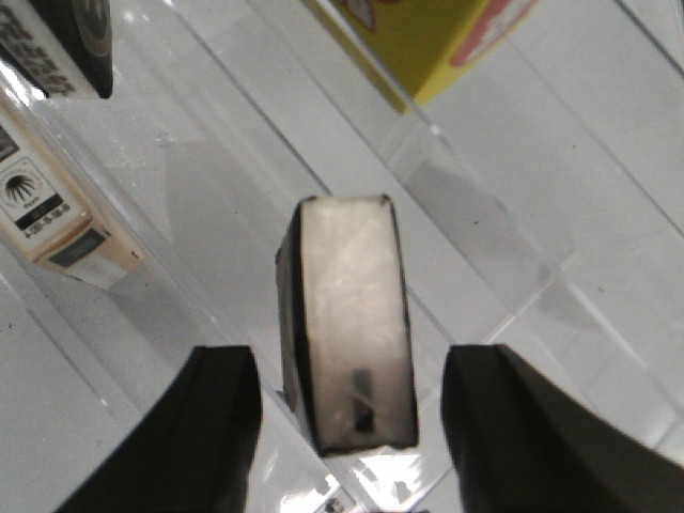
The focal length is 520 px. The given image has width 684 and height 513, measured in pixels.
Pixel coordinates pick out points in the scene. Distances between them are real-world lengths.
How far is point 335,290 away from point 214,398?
0.032 meters

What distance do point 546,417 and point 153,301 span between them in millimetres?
203

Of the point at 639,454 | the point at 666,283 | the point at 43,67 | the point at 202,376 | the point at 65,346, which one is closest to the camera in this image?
the point at 639,454

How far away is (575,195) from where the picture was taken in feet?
0.987

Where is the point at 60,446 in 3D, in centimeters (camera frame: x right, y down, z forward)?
(-12.1, 8.8, 23.1)

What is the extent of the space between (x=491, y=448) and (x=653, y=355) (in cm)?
25.4

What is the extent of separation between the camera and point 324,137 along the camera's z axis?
279 mm

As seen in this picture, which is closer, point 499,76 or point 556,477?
point 556,477

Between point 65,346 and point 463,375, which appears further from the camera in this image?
point 65,346

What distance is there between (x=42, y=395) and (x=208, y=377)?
0.573 ft

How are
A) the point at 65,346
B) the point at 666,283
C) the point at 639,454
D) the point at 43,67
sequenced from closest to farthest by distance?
the point at 639,454 < the point at 43,67 < the point at 65,346 < the point at 666,283

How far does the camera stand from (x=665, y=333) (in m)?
0.294

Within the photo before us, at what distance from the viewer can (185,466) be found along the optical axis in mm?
79

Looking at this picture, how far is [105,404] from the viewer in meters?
0.238

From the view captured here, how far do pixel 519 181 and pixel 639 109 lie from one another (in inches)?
3.73

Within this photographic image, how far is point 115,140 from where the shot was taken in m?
0.255

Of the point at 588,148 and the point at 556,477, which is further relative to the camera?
the point at 588,148

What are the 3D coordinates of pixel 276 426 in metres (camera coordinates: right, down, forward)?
(-0.029, 0.086, 0.249)

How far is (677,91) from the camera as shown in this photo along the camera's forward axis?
32.8 centimetres

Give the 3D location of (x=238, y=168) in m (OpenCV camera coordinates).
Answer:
(-0.051, -0.038, 0.267)

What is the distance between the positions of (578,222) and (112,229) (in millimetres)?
242

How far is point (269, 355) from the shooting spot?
0.832 feet

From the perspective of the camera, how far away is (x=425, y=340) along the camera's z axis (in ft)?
0.879
